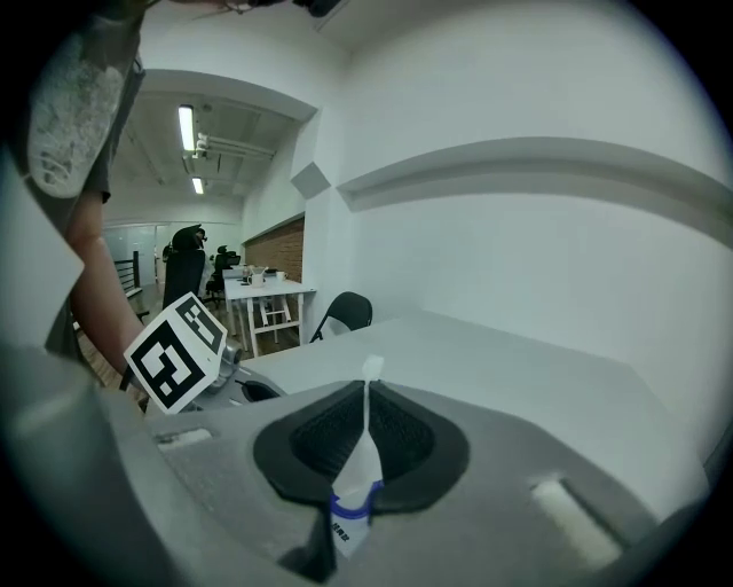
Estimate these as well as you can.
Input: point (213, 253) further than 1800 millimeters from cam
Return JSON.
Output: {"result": true}
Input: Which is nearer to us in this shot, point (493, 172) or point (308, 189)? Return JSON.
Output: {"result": "point (493, 172)"}
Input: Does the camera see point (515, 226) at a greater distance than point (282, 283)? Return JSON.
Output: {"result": false}
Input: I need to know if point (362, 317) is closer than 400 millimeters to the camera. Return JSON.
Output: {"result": false}
